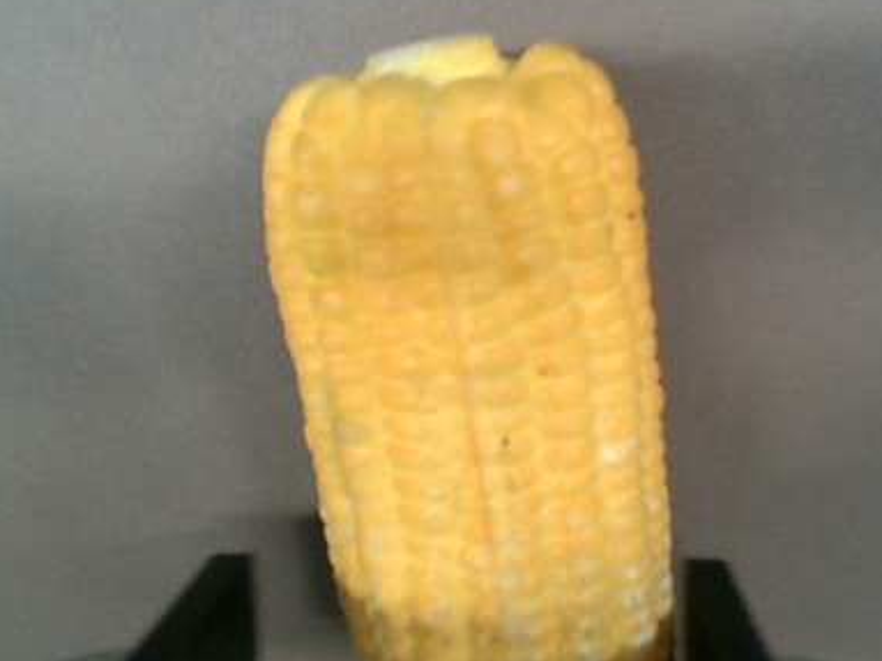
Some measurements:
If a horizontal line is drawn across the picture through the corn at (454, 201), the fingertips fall below it.
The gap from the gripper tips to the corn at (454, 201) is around 92mm.
